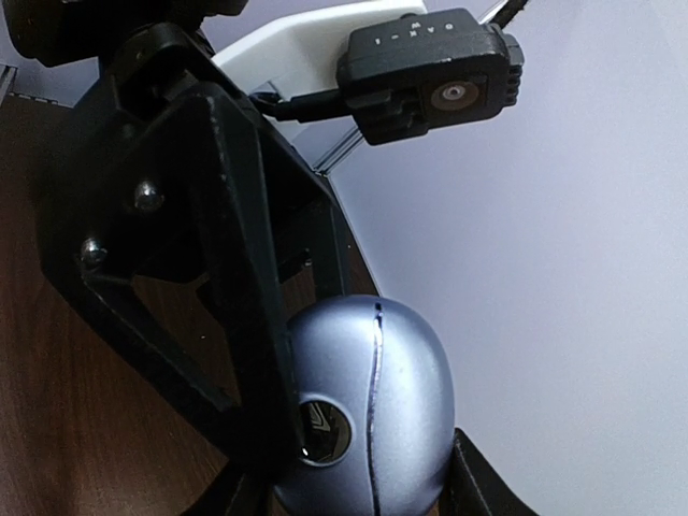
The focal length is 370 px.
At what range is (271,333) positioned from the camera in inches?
2.74

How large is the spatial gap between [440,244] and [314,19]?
0.658 metres

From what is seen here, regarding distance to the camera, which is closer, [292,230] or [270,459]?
[270,459]

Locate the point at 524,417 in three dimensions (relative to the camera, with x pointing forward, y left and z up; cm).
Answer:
(57.6, -32.3, -29.9)

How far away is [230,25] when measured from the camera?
0.482 metres

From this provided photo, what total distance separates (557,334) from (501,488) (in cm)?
61.0

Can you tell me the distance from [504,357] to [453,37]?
64.0cm

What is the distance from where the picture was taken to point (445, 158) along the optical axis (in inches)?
28.60

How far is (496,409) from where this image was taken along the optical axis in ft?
2.004

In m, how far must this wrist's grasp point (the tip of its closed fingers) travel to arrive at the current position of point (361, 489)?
0.023

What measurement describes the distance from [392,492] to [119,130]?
10.3 centimetres

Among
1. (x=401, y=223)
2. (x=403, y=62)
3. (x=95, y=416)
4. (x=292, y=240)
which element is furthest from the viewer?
(x=401, y=223)

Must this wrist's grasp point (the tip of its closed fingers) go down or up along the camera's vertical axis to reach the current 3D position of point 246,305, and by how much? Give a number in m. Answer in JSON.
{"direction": "up", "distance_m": 0.045}

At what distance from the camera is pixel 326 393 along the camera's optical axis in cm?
7.4

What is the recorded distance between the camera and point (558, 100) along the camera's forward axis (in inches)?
22.91

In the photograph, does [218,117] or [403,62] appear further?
[403,62]

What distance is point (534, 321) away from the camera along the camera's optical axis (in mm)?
590

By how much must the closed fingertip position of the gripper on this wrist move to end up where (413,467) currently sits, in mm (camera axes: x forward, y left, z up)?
(-22, -12, 8)

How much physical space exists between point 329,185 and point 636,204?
2.198ft

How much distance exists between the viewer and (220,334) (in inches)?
17.13

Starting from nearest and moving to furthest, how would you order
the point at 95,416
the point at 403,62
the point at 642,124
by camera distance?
the point at 403,62 < the point at 95,416 < the point at 642,124

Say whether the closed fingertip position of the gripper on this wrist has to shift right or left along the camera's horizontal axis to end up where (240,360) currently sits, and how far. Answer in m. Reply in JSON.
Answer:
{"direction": "left", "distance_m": 0.024}

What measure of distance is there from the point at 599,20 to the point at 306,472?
86.8 cm

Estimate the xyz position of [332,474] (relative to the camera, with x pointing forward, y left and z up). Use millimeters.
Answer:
(71, 4, -48)

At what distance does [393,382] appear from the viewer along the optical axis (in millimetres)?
75

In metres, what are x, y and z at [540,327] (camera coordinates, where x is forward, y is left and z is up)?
(0.583, -0.341, -0.127)

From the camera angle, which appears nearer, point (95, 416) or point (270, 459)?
point (270, 459)
